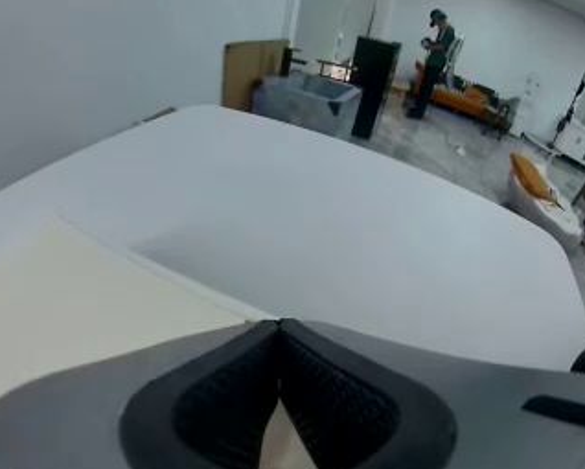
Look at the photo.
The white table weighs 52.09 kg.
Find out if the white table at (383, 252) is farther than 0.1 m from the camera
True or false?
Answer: True
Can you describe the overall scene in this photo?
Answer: A gripper is held over a large white surface with rounded corners, with a pale cream sheet-like item on its left side. Beyond it is a room with white walls and a grey floor, where a person in a cap stands near some orange furniture. Other items, including a grey bin-like container and a tall black panel, stand around the room.
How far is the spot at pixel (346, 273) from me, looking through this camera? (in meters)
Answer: Its depth is about 0.223 m.
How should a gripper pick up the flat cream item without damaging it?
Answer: Grip it gently by an edge and lift slowly so that it doesn't bend or crease.
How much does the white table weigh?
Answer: The white table weighs 52.09 kg.
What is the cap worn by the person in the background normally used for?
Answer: A cap is normally worn to cover the head and shade the eyes.
